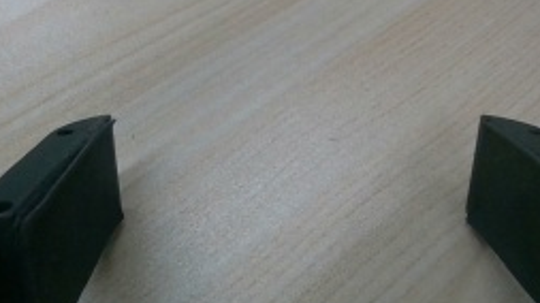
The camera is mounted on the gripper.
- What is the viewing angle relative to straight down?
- 24°
